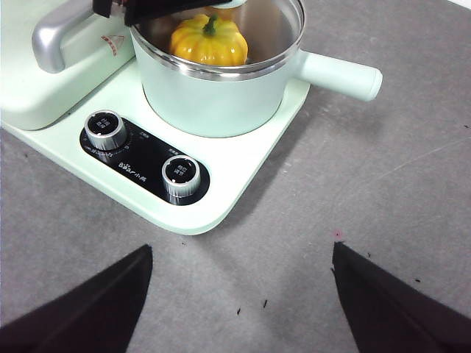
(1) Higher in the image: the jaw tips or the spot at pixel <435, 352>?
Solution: In the image, the jaw tips appear higher than the spot at pixel <435, 352>.
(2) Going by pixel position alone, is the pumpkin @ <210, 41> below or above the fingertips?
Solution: The pumpkin @ <210, 41> appears above the fingertips in the photo.
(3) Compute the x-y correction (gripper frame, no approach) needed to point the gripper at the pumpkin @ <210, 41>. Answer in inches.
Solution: You'd move 1.2in to the left and 3.0in up.
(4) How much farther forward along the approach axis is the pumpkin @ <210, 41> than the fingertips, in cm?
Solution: I'd say 25.2cm.
